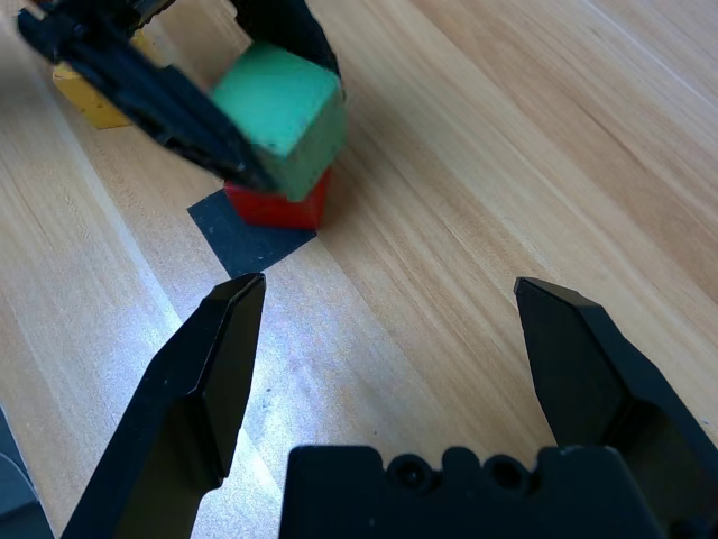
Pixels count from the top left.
Q1. Am I right that pixel [36, 29] is closer to the camera than the red block located at [278, 207], or not?
1) Yes
2) No
A1. 1

Q2. Please report the distance between the lens and pixel [250, 124].
1) 10.8 inches
2) 18.4 inches
3) 6.3 inches
A2. 3

Q3. farther from camera: pixel [147, 279] or pixel [304, 111]?
1) pixel [147, 279]
2) pixel [304, 111]
A3. 1

Q4. Give me the range from the camera to pixel [452, 231].
1) 8.9 inches
2) 4.8 inches
A4. 1

